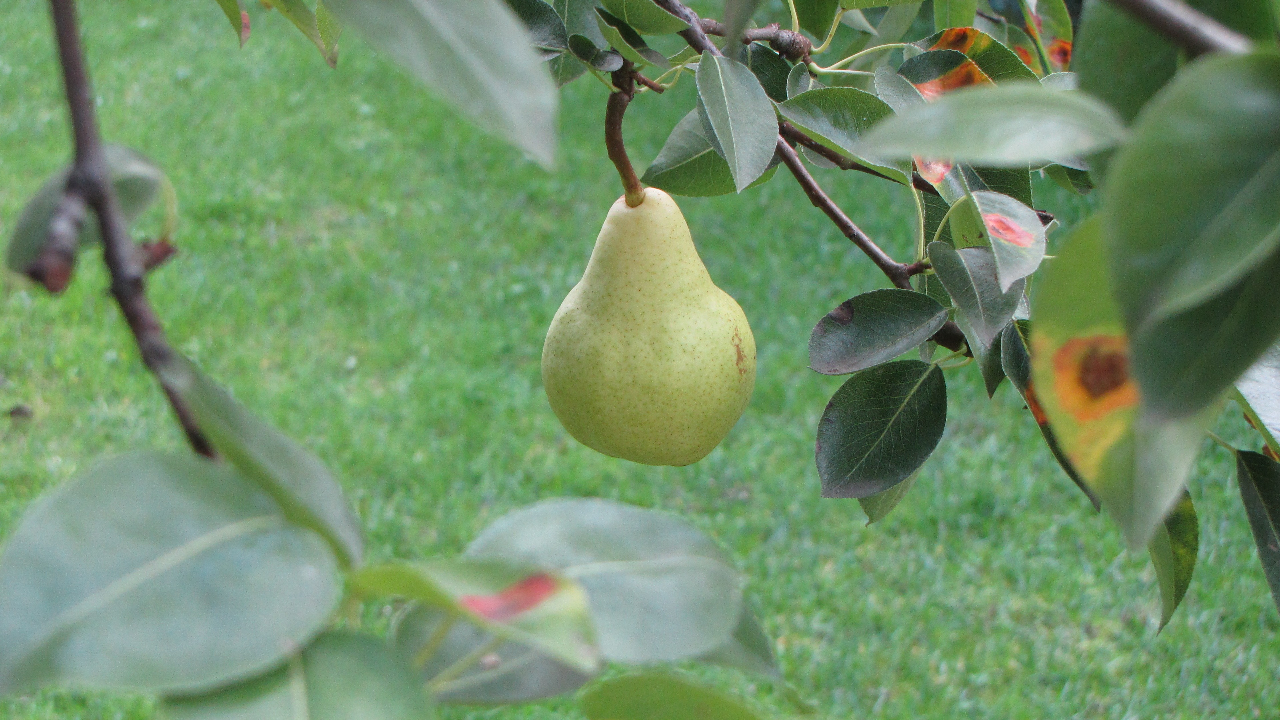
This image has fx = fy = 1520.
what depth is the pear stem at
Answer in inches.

I'd estimate 23.1 inches.

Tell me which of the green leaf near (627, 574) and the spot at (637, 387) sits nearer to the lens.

Closer: the green leaf near (627, 574)

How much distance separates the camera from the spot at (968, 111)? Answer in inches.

The camera is 11.1 inches from the spot at (968, 111).

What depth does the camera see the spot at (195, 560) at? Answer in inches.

About 11.1 inches from the camera.

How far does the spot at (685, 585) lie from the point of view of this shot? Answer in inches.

12.1 inches or so.

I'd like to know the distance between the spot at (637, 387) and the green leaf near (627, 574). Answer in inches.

That's roughly 11.8 inches.

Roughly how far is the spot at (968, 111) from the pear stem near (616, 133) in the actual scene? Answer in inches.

roughly 12.5 inches

